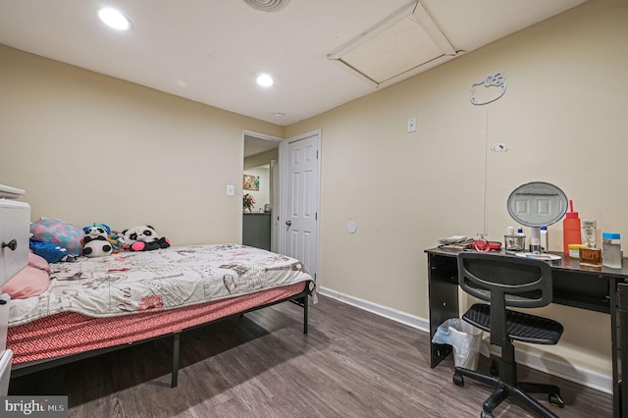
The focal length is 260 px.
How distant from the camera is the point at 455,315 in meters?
2.10

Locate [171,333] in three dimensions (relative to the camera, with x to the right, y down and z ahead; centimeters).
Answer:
(-89, 77, 162)

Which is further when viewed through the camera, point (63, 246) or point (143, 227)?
point (143, 227)

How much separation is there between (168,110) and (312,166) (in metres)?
1.81

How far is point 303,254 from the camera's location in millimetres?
3707

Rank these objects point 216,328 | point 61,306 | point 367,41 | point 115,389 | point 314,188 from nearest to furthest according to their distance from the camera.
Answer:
point 61,306 < point 115,389 < point 367,41 < point 216,328 < point 314,188

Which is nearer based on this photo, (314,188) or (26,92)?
(26,92)

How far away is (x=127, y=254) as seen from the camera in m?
2.38

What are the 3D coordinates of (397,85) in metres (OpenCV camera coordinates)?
(0.86, -1.26, 2.66)

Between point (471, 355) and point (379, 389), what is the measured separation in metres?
0.66

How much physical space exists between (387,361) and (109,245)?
98.2 inches

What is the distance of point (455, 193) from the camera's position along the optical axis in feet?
7.34

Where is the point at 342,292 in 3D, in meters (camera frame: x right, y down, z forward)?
(0.35, 1.02, 3.16)

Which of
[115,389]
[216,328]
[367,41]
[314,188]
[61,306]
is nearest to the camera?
[61,306]

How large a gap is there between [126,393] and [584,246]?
2742 millimetres

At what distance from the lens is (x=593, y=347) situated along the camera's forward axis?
5.35 feet

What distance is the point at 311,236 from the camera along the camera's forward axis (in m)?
3.58

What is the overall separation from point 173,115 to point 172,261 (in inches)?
69.7

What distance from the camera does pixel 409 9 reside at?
1690 millimetres

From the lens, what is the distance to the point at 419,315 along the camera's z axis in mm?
2445

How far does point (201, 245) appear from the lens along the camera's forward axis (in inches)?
119

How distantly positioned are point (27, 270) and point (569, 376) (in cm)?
328

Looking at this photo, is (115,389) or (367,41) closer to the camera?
(115,389)
